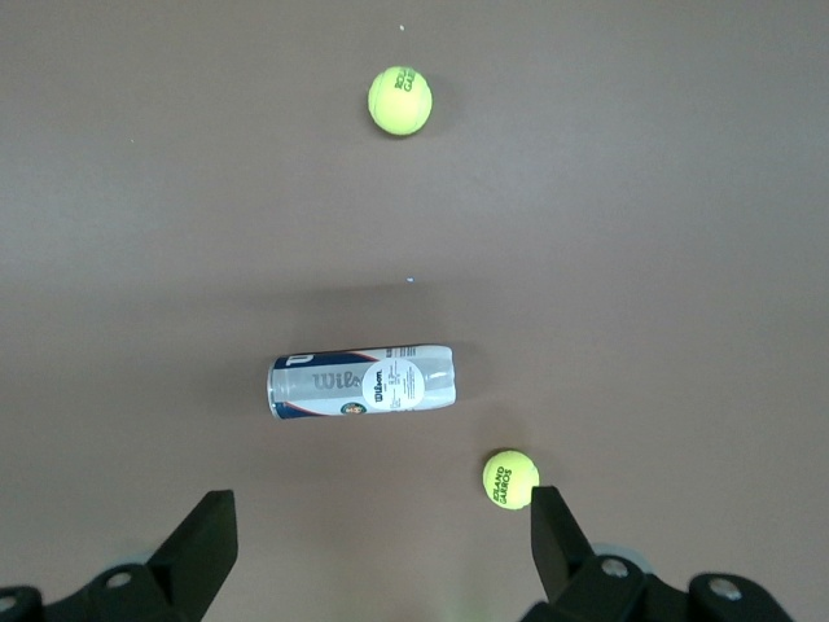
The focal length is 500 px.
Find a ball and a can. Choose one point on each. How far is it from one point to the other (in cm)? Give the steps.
Ball: pixel (398, 93), depth: about 51.0 cm
Can: pixel (393, 379), depth: about 56.3 cm
Difference across the image: about 29.8 cm
Depth difference = 56.3 - 51.0 = 5.3 cm
Straight-line distance = sqrt(difference across the image^2 + depth difference^2) = sqrt(29.8^2 + 5.3^2) = 30.3 cm
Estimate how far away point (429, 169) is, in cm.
58.2
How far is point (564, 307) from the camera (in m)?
0.608
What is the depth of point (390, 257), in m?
0.603
